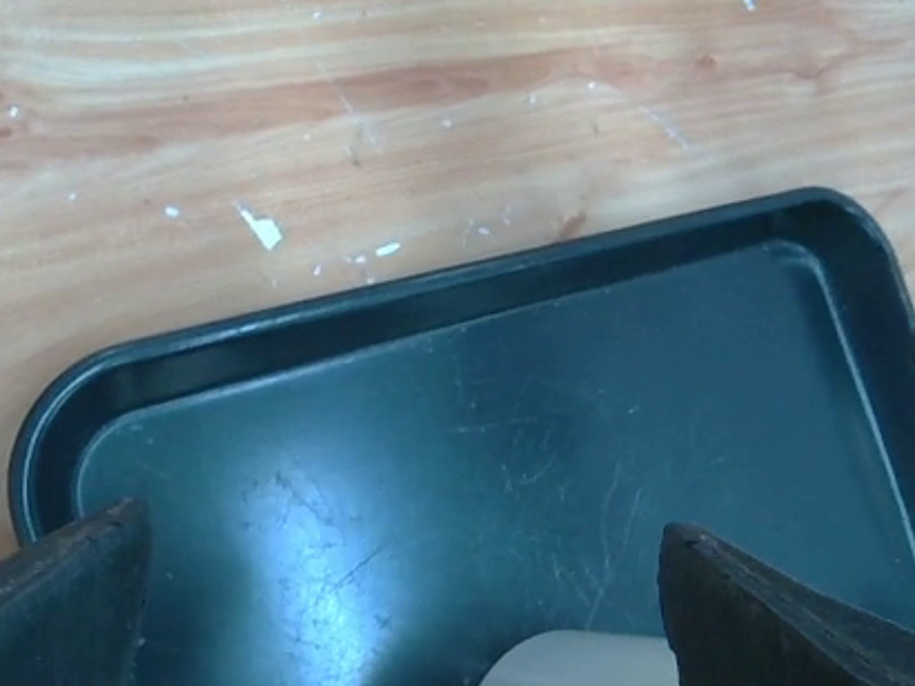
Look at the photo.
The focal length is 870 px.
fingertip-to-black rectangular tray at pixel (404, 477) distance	12.9 centimetres
